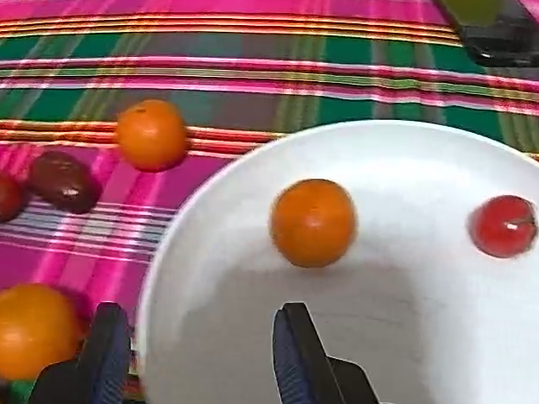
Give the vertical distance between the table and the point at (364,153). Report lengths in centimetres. About 1.8 centimeters.
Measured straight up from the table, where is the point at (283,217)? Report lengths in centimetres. About 2.8 centimeters.
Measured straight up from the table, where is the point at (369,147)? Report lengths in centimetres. About 2.0 centimeters.
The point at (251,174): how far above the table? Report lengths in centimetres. About 2.2 centimeters.
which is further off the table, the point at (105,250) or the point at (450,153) The point at (450,153).
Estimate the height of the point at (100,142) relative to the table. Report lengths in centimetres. About 0.0 centimeters.
